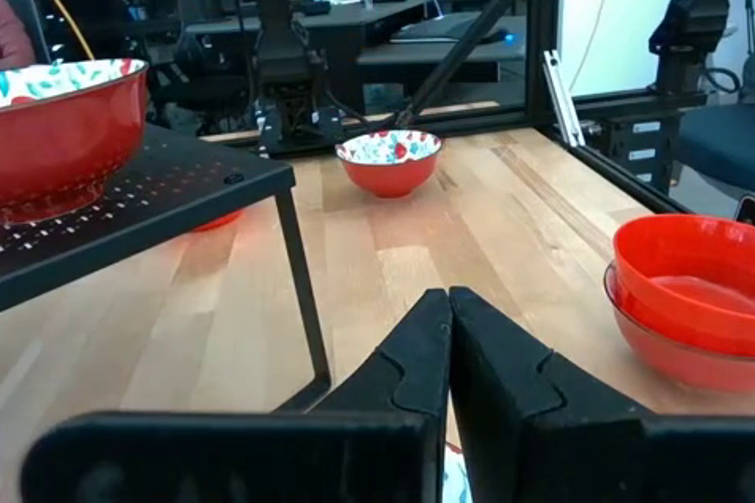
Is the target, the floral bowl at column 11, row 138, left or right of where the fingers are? Left!
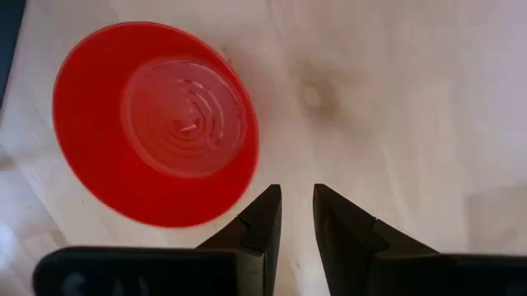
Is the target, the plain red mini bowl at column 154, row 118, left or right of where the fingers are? Left!
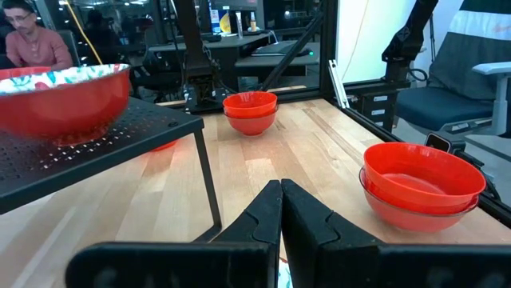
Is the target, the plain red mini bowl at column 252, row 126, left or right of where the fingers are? Left!
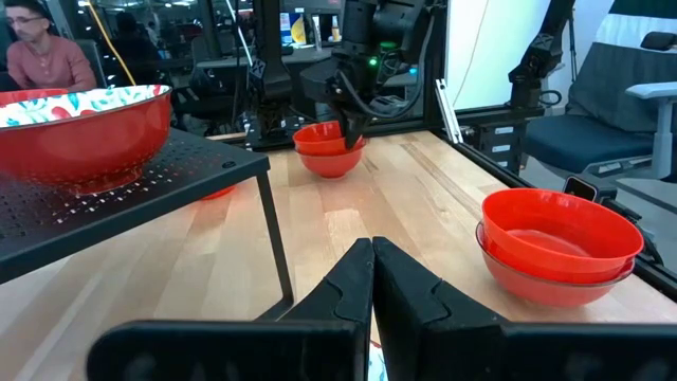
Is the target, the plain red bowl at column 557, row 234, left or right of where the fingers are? Right!
